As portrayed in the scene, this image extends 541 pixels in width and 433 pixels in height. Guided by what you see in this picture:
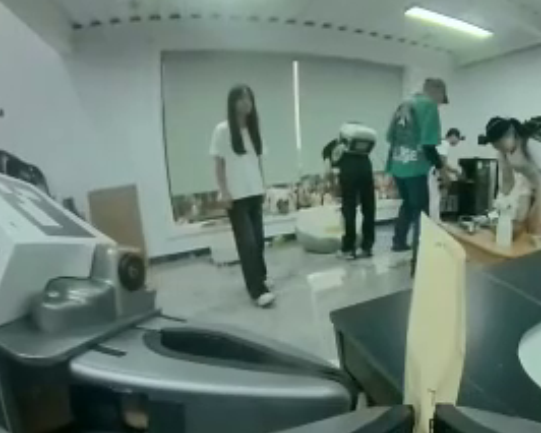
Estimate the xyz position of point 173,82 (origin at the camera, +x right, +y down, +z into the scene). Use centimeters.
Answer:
(-125.8, -161.4, 400.6)

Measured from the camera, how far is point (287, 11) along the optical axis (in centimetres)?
356.0

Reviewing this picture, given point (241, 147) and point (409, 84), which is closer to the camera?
point (241, 147)

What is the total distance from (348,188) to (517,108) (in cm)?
282.4

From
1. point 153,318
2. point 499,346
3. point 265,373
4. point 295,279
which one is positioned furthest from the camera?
point 295,279

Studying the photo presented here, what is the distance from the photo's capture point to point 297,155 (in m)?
4.321

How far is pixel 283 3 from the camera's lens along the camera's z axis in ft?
11.076

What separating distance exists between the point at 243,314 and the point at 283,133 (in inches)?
104.39

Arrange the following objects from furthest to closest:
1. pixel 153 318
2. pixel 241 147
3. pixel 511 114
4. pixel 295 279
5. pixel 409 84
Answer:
pixel 409 84 > pixel 511 114 > pixel 295 279 > pixel 241 147 > pixel 153 318

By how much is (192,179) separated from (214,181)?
0.276m

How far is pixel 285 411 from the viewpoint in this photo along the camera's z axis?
102mm

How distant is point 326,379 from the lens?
0.115 metres

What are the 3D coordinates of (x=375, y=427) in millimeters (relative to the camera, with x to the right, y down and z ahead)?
(27, 66, 79)

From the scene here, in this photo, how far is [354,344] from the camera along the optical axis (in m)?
0.296

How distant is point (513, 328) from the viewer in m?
0.234

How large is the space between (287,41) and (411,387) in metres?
4.552

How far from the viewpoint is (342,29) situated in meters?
3.975

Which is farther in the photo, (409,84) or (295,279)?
(409,84)

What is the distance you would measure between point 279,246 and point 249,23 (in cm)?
283.4

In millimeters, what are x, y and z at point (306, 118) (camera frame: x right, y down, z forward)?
(423, -1329, 4271)

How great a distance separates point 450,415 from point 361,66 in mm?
4874

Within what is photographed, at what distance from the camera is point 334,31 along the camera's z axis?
13.197ft

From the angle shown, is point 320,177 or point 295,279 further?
point 320,177
